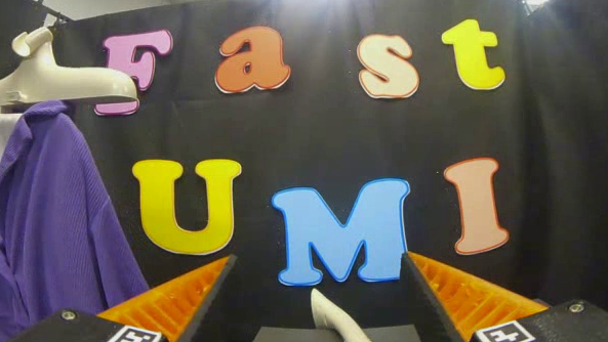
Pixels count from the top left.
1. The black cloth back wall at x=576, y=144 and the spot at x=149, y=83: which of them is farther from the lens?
the spot at x=149, y=83
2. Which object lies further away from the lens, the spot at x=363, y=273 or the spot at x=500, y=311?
the spot at x=363, y=273
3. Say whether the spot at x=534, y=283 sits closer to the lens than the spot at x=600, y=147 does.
no
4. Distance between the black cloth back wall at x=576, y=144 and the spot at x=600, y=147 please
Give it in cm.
8.1 centimeters
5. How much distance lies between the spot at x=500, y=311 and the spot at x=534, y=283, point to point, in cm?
85.1 centimeters
